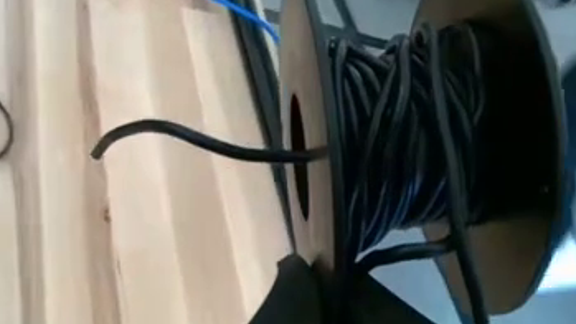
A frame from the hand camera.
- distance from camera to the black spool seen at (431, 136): 108mm
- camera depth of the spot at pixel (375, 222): 105mm
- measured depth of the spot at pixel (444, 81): 111mm
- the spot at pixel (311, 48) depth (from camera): 103mm
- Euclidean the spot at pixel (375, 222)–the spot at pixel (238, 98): 395mm
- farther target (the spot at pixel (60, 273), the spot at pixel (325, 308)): The spot at pixel (60, 273)
